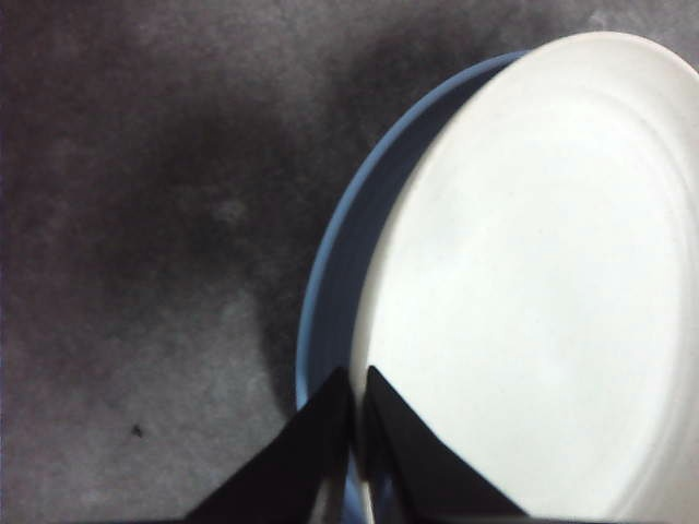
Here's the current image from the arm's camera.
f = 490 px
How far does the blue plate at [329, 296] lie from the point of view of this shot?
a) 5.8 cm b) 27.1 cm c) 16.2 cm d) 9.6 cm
c
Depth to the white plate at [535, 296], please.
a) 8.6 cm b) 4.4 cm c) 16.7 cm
c
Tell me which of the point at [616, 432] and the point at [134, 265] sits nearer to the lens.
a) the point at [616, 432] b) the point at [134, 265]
b
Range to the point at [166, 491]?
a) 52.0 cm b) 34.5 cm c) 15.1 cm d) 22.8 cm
c
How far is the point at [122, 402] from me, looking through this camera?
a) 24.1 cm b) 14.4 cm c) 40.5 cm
b
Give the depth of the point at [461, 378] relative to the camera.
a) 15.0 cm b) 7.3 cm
a
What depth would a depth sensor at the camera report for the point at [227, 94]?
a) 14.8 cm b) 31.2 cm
a
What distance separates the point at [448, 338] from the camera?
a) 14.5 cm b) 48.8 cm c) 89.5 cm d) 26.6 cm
a
